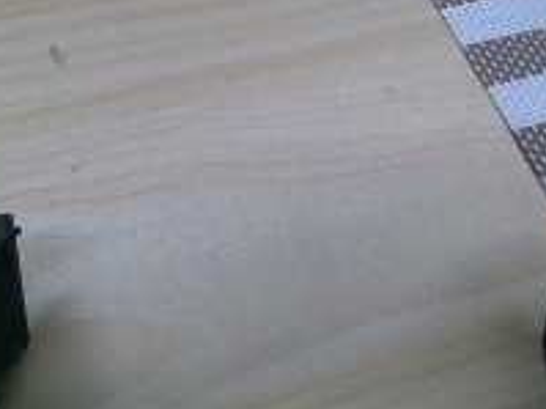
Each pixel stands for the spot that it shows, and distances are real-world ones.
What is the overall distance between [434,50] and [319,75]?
0.086 feet

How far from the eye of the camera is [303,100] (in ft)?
0.40

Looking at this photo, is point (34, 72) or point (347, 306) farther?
point (34, 72)

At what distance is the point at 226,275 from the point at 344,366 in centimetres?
2.5

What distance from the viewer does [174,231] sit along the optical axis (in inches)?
4.19

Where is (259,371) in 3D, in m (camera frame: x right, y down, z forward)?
(-0.002, 0.027, 0.096)

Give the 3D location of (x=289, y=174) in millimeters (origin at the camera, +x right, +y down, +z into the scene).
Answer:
(3, -6, 114)

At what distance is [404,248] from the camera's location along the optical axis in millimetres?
108

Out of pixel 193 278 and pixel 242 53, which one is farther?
pixel 242 53

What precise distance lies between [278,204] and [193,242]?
1.7 centimetres

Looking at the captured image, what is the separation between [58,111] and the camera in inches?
4.62

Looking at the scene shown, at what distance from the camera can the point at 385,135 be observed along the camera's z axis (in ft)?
0.39

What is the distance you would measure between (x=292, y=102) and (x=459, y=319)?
0.05 metres

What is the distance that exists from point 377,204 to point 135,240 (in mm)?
45

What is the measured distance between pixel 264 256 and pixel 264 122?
0.095 feet

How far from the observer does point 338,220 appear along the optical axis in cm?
10.9

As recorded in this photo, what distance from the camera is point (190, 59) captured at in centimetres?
12.6

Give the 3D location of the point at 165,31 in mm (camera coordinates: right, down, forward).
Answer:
(-23, -38, 129)

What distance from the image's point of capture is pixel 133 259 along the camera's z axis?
10.3 cm

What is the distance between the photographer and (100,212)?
0.352 ft

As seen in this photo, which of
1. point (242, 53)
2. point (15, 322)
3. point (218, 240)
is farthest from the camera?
point (242, 53)

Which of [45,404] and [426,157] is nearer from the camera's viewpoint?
[45,404]

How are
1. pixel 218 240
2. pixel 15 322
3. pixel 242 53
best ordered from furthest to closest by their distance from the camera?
1. pixel 242 53
2. pixel 218 240
3. pixel 15 322
